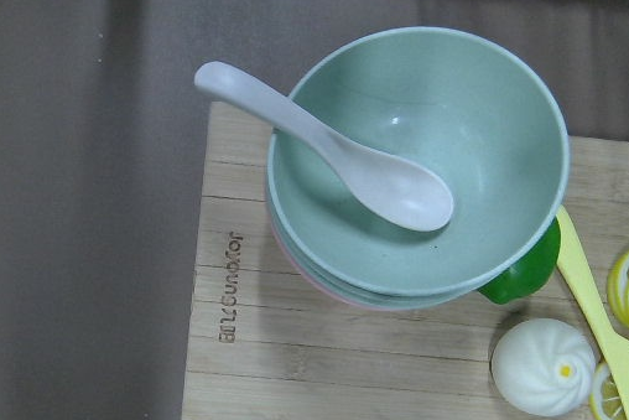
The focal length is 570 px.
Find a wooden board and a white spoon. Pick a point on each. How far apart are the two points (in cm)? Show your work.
Wooden board: at (327, 393), depth ≈ 36.7 cm
White spoon: at (401, 191), depth ≈ 30.9 cm
Gap in the image plane ≈ 12.4 cm
Depth gap = 36.7 − 30.9 = 5.8 cm
Distance = √(gap in the image plane² + depth gap²) = √(12.4² + 5.8²) = 13.7 cm
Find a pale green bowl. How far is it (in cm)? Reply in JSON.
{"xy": [433, 96], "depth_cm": 30.6}
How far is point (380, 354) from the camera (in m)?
0.370
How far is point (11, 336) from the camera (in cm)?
37.1
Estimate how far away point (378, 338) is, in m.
0.371
